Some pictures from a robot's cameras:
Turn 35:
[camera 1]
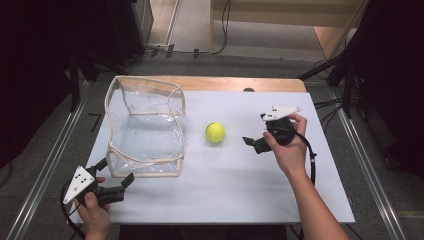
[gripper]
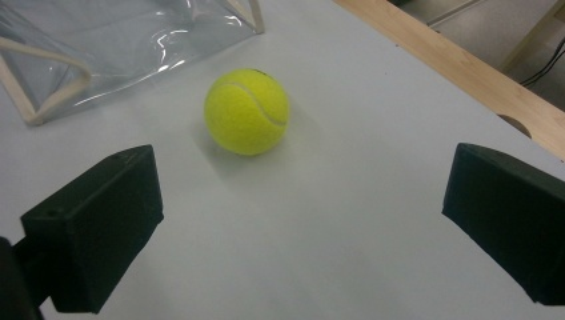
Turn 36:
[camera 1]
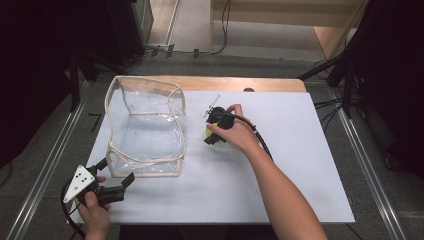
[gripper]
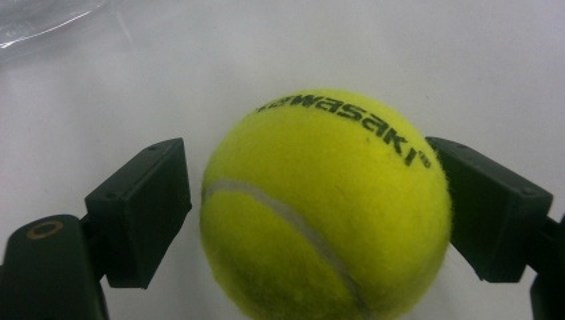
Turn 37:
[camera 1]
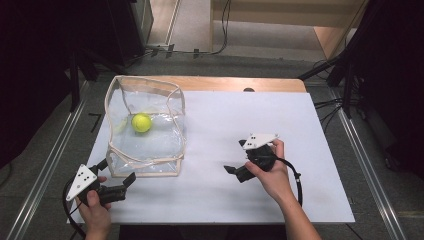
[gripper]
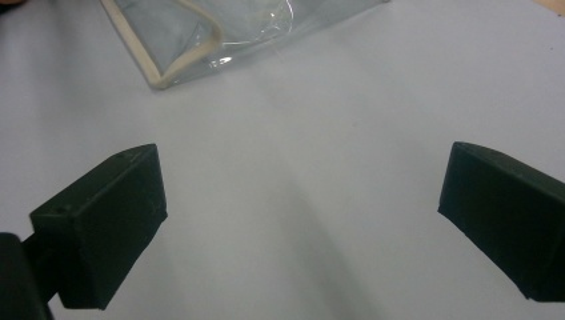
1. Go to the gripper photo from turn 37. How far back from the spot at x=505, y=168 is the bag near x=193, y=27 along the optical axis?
~20.7cm
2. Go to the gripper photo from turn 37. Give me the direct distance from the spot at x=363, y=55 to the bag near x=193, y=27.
~16.2cm
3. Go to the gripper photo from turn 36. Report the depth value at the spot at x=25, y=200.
~11.9cm
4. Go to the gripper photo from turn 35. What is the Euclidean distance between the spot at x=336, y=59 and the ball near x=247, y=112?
~16.7cm
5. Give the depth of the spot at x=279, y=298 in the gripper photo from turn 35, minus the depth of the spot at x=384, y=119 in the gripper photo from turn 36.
12.7cm
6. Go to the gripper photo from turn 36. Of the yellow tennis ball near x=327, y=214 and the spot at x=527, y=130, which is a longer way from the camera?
the spot at x=527, y=130
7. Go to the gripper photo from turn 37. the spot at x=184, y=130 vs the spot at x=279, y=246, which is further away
the spot at x=184, y=130
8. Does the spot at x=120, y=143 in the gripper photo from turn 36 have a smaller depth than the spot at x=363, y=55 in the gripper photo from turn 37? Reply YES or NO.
YES
